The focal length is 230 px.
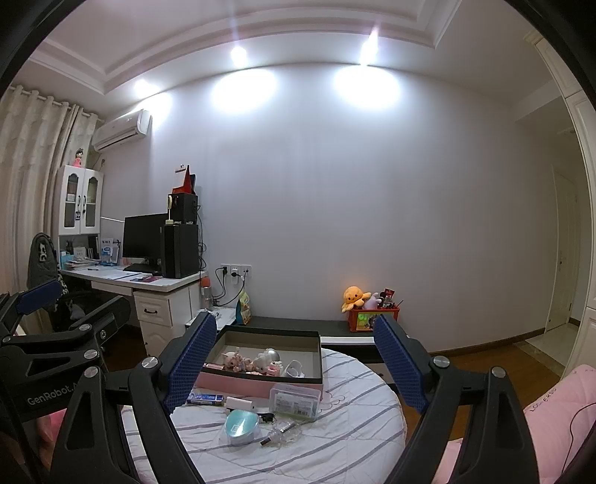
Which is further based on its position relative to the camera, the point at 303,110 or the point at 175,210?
the point at 303,110

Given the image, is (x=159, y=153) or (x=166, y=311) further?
(x=159, y=153)

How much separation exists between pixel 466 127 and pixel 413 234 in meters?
1.191

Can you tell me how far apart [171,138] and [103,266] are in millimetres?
1359

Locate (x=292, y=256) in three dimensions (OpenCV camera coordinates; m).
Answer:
(-0.006, 0.011, 1.584)

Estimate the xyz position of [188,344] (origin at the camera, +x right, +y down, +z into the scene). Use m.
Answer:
(-0.043, 0.037, 0.082)

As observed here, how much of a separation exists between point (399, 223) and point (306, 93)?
4.066ft

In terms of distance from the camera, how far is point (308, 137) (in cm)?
151.3

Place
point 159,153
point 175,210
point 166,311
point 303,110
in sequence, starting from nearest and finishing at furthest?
point 166,311
point 175,210
point 303,110
point 159,153

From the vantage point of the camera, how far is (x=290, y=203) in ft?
5.111

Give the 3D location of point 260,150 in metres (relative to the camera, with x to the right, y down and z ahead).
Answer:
(-0.244, -0.772, 1.554)

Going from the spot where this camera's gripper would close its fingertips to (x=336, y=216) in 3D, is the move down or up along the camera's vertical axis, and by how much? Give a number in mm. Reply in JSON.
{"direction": "up", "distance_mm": 297}

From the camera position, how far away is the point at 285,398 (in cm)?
33.8

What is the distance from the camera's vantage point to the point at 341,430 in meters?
0.294

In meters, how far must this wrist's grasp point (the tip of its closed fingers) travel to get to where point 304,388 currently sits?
0.300

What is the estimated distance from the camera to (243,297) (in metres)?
1.521

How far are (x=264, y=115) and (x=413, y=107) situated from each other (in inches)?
48.23

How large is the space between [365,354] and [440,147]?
1.640m

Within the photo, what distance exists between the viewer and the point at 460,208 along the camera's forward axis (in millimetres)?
1423

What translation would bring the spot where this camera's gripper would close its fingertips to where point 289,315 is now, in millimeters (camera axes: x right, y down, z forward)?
(-31, 399, 1494)

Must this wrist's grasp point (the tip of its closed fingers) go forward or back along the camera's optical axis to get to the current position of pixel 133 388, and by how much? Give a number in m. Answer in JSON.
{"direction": "back", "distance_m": 0.076}

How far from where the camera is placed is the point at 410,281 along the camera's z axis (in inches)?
59.49

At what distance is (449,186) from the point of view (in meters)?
1.422

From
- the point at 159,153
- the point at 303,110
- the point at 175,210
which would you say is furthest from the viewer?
the point at 159,153

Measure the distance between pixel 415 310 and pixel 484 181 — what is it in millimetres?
1276

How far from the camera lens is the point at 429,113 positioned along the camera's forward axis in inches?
54.70

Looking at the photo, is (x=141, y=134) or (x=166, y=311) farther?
(x=141, y=134)
